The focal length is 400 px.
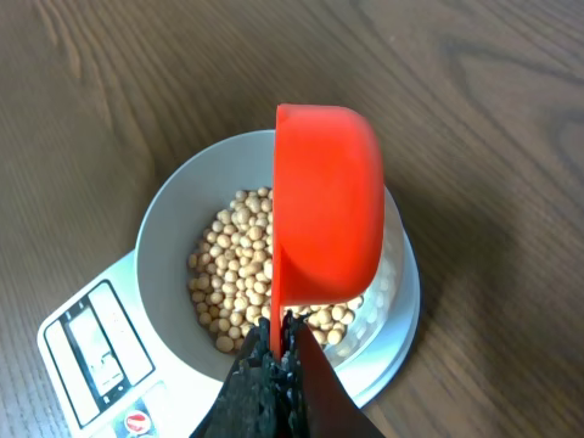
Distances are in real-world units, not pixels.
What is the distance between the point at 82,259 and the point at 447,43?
320 mm

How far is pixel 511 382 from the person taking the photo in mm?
216

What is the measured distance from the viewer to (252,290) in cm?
20.1

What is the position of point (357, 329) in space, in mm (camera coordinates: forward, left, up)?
(179, -29, -49)

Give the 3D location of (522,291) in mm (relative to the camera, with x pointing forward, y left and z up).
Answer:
(234, -132, -41)

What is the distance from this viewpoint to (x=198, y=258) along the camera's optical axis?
211 mm

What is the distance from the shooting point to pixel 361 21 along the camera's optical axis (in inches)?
13.10

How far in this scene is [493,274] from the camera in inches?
9.41

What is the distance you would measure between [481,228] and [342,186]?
18.5cm

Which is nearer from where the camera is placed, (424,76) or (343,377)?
(343,377)

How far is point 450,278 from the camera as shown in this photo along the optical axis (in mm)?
241

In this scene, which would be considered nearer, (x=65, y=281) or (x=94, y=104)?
(x=65, y=281)

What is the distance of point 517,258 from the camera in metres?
0.241

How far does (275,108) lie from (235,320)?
0.578 ft

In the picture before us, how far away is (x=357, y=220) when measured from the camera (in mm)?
99

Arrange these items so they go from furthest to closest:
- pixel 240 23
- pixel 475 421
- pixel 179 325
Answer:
pixel 240 23 > pixel 475 421 > pixel 179 325

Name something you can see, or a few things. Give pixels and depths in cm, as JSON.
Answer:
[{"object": "red scoop", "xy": [331, 200], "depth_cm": 9.8}]

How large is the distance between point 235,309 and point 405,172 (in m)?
0.149
